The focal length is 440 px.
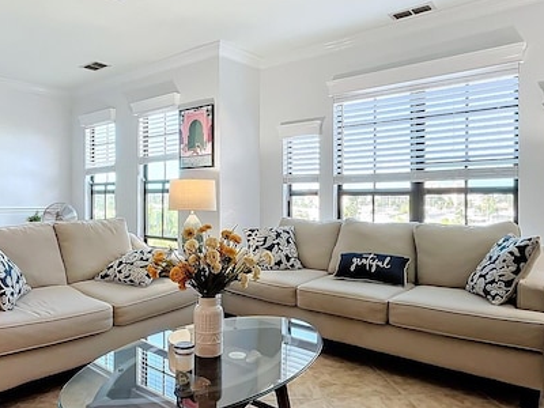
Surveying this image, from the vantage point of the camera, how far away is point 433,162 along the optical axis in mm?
4135

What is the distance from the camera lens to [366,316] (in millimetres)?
2967

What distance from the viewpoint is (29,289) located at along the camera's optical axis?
2.74m

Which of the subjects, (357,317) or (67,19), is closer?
(357,317)

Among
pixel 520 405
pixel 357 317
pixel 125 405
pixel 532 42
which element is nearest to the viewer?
pixel 125 405

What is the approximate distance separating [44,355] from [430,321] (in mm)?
2291

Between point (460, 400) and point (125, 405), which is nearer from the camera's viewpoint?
point (125, 405)

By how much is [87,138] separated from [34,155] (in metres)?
0.79

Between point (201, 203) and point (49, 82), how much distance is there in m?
3.39

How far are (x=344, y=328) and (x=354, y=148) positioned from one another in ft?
6.70

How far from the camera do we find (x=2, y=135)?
5556mm

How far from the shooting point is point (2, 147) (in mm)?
5555

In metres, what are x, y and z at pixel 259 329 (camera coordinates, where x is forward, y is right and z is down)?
(2.34, -0.08, 0.69)

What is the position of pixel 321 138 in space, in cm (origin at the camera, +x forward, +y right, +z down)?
(473, 49, -68)

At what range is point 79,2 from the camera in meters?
3.52

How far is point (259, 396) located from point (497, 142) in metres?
3.19

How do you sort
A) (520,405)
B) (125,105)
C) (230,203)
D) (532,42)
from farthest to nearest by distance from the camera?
(125,105) > (230,203) > (532,42) > (520,405)

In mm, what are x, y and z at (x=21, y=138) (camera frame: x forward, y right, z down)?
(5780, -3529, -931)

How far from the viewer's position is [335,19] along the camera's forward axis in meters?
4.12

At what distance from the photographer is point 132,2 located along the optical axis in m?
3.60

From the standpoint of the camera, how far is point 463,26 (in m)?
4.02

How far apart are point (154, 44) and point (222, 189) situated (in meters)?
1.70

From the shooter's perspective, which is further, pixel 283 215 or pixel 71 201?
pixel 71 201
